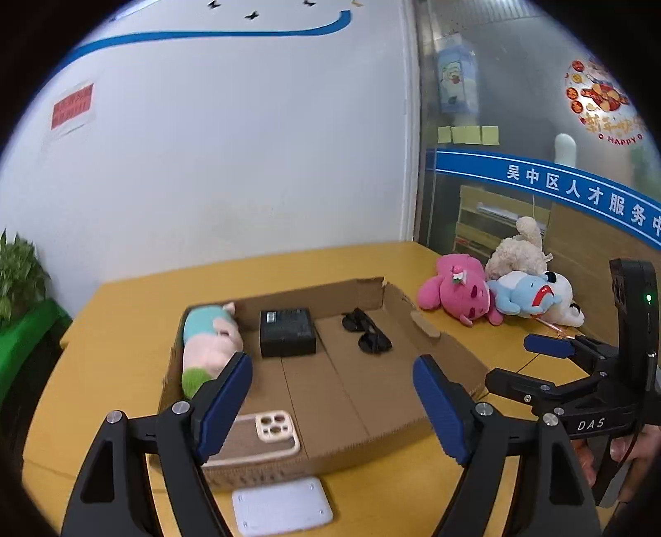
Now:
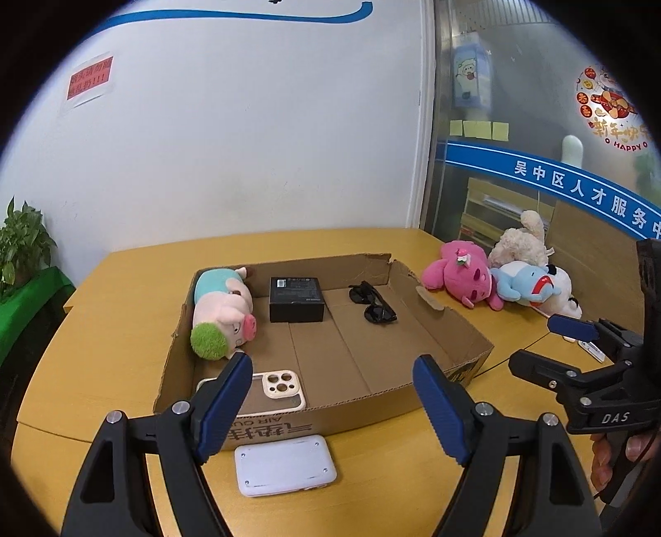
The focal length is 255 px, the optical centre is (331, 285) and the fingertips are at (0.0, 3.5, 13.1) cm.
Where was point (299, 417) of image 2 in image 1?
[292, 465]
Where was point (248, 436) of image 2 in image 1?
[243, 481]
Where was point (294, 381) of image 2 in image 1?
[288, 423]
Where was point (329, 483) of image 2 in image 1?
[325, 523]
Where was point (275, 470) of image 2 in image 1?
[272, 512]
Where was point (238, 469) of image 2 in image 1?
[236, 511]
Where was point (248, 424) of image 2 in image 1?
[241, 473]
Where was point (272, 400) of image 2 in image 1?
[265, 444]
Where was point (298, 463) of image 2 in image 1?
[294, 505]
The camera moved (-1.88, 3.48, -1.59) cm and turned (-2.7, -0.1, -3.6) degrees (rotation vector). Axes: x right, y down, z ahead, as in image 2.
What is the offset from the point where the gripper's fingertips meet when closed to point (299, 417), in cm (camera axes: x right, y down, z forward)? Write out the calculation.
Same point in image 1: (292, 465)
Lens distortion: too large to triangulate
Depth: about 22.7 cm
Right of the camera: about -3.1 cm
Down from the camera: about 13.1 cm
From the fingertips = (right, down, depth) - fingertips = (-3.1, 13.1, 22.7) - (0.0, 3.5, 13.1) = (-3.1, 9.6, 9.6) cm
Between the fingers? no
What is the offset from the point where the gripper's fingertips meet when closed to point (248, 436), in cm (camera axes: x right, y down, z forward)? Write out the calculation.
Same point in image 1: (243, 481)
Lens distortion: too large to triangulate
Depth: about 22.5 cm
Right of the camera: about -8.7 cm
Down from the camera: about 15.9 cm
From the fingertips = (right, down, depth) - fingertips = (-8.7, 15.9, 22.5) - (0.0, 3.5, 13.1) = (-8.7, 12.4, 9.4) cm
Between the fingers? no
